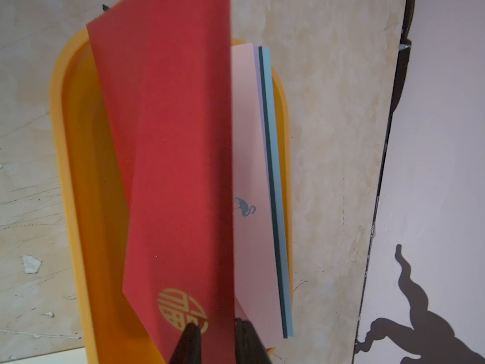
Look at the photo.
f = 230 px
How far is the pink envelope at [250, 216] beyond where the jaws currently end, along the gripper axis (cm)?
9.1

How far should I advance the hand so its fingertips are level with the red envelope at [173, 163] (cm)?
1.5

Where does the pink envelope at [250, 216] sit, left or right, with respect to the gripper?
right

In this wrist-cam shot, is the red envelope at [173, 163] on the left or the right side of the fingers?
left

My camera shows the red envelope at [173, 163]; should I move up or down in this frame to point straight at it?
up

